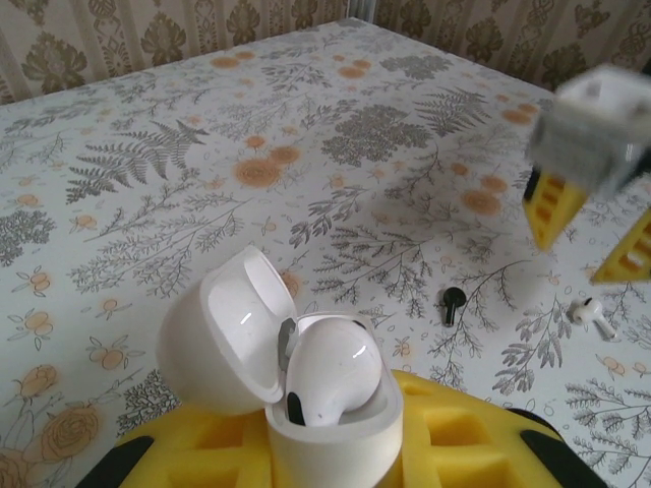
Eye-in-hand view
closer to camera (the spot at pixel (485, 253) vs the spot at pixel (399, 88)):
The spot at pixel (485, 253)
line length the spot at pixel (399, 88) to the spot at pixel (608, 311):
15.3 inches
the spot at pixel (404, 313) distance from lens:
11.2 inches
